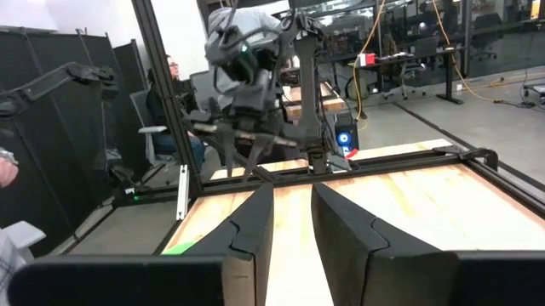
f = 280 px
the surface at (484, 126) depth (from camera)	116 in
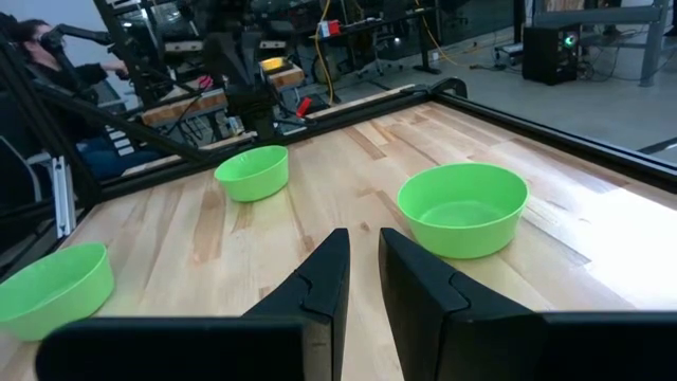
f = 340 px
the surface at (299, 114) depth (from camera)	31 in
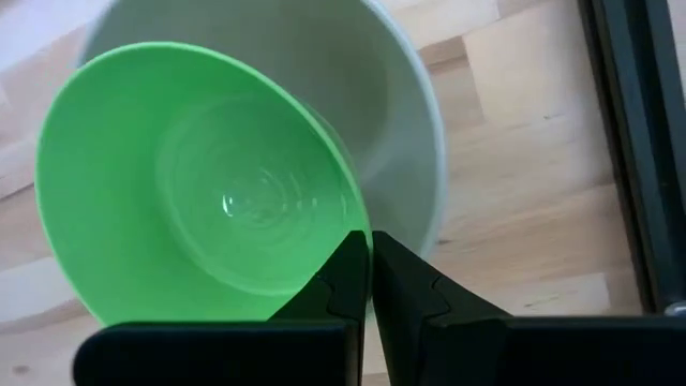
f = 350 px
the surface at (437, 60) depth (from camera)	7 in
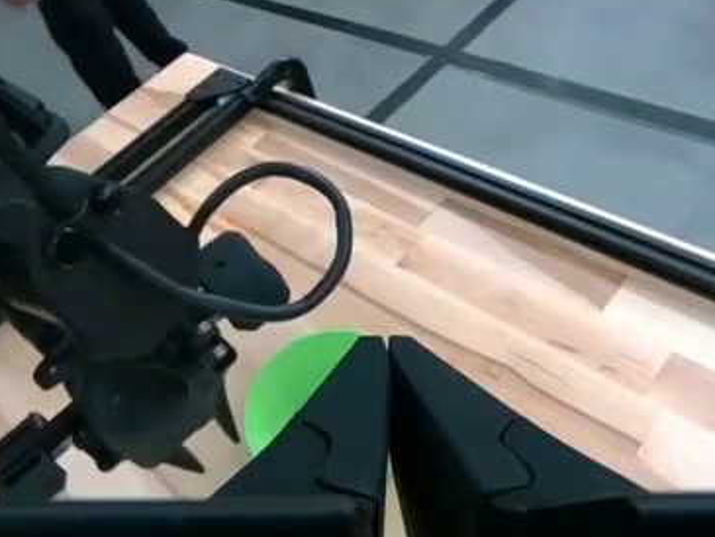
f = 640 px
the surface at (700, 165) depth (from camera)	66 in
